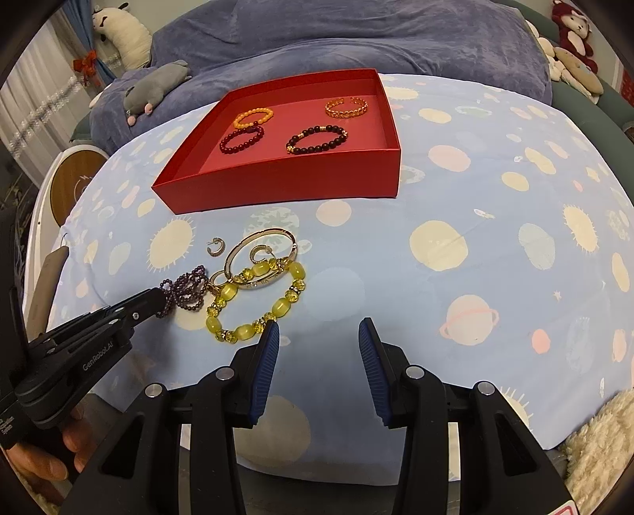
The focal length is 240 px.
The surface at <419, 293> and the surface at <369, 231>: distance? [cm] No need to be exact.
approximately 6 centimeters
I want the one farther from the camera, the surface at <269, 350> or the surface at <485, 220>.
the surface at <485, 220>
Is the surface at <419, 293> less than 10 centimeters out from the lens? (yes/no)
no
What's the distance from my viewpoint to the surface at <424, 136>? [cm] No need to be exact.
approximately 24 centimeters
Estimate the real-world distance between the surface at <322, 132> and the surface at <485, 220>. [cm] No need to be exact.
approximately 21 centimeters
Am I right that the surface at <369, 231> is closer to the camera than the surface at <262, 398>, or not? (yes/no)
no
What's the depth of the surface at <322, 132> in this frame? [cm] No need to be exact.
approximately 27 centimeters
